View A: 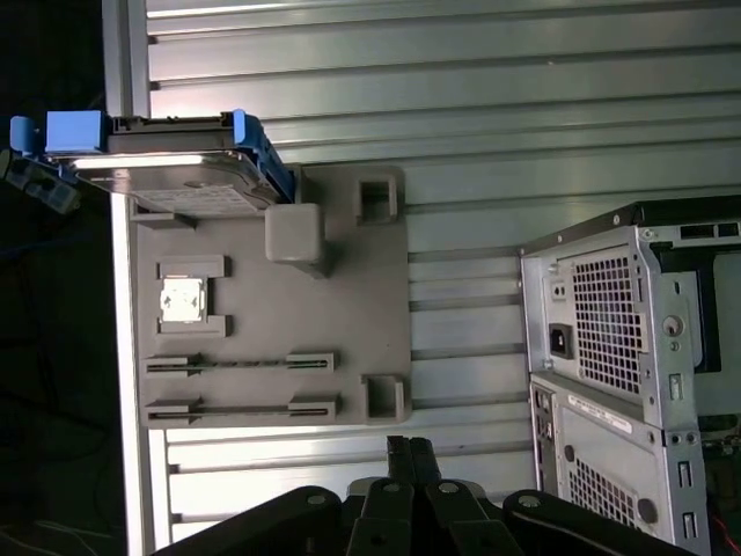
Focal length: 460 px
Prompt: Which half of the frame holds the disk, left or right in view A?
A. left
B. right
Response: A.

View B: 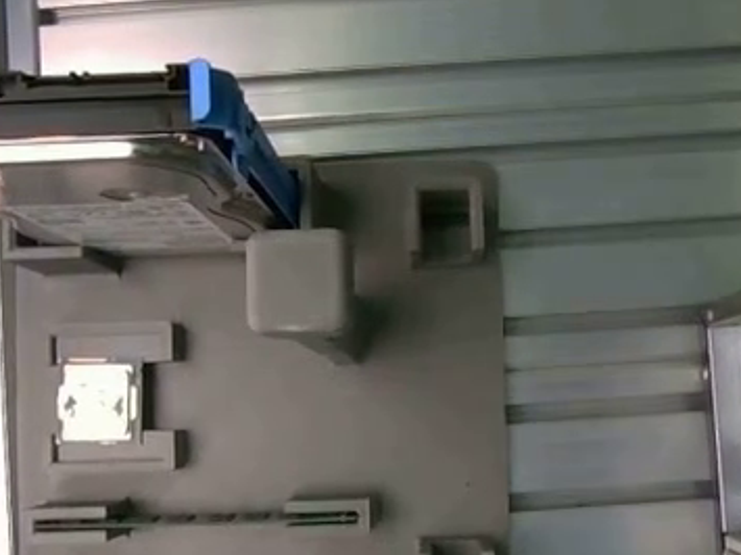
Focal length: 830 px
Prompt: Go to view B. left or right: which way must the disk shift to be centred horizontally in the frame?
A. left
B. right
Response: B.

